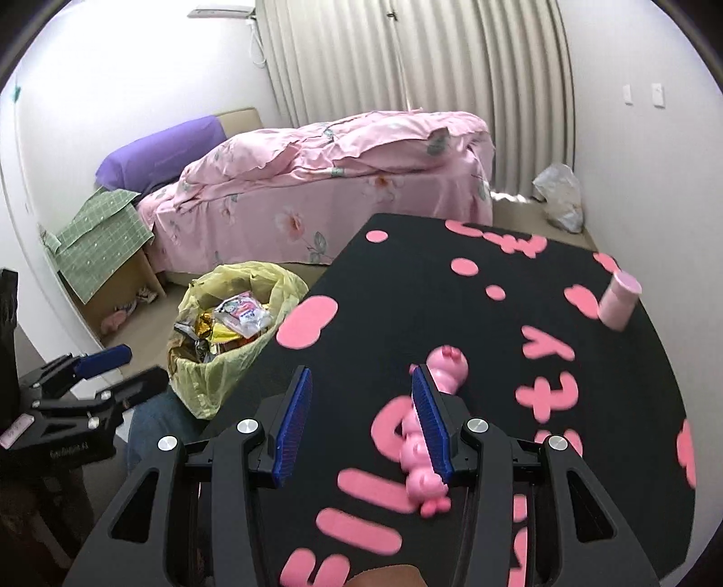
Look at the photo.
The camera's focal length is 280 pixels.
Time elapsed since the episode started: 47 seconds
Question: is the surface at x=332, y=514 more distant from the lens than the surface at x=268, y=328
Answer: no

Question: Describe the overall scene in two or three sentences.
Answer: A robot's grippers reach over a black table covered with pink shapes, where a pink segmented toy and a pink cylindrical container sit. Behind it is a bedroom with a bed in pink floral bedding, closed pale curtains and white walls. A bin with a yellowish-green liner full of wrappers stands beside the table.

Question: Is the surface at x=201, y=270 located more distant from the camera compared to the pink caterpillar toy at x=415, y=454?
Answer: yes

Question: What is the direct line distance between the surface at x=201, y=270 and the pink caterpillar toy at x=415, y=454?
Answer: 53.5 inches

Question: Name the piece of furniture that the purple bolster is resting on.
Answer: The bed.

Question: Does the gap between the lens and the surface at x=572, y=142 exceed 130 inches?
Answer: no

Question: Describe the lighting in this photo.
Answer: Bright and fairly even.

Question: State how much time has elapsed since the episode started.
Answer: 47 seconds have elapsed since the episode started.

